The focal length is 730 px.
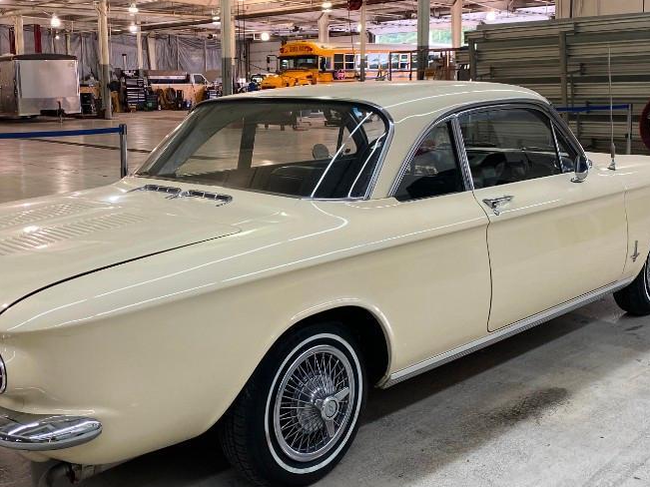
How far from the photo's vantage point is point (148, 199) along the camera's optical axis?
10.6ft

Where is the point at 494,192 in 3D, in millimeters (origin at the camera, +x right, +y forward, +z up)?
(764, 3376, 236)

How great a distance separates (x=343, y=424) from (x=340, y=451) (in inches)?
4.2

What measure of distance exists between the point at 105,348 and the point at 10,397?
12.9 inches

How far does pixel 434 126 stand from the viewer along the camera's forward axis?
3205mm

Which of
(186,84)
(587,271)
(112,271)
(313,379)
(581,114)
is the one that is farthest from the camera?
(186,84)

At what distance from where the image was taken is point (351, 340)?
9.37 feet

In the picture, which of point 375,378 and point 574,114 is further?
point 574,114

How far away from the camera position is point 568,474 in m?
2.93

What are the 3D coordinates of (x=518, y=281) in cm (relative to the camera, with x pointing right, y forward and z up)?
(88, 344, -17)

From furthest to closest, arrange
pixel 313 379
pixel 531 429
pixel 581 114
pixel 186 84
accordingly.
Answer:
pixel 186 84, pixel 581 114, pixel 531 429, pixel 313 379

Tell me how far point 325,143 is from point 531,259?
3.63 ft

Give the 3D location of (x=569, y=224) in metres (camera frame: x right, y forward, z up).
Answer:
(1.20, 3.71, 0.10)

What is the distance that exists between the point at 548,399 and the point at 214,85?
37.2 m

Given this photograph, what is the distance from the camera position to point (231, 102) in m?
3.67

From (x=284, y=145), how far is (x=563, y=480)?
6.85 ft

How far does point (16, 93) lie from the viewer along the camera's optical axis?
26.8m

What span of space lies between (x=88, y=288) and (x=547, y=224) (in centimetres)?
228

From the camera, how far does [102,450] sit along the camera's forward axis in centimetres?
218

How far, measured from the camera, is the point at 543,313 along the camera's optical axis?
372 cm

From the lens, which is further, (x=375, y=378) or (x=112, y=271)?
(x=375, y=378)

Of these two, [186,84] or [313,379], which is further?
[186,84]

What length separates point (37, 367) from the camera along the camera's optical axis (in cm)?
206
